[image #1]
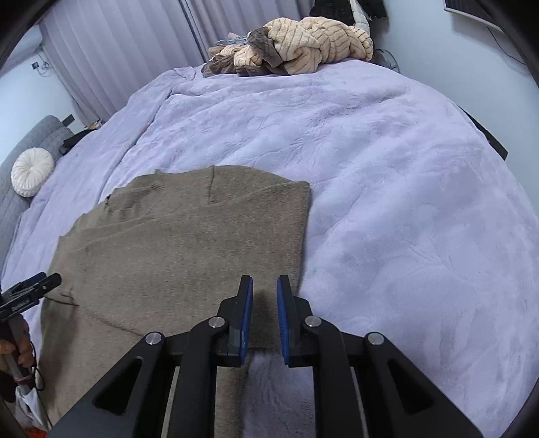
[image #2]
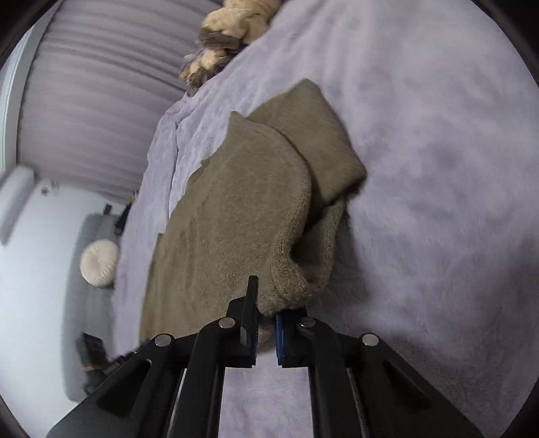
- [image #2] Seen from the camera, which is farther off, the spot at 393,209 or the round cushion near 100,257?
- My answer is the round cushion near 100,257.
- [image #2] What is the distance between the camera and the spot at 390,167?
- Looks like 94 millimeters.
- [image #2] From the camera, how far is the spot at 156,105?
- Looks like 1345 millimeters.
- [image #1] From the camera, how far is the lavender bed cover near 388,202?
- Its depth is about 145 millimeters.
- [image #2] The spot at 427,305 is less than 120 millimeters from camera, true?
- Yes.
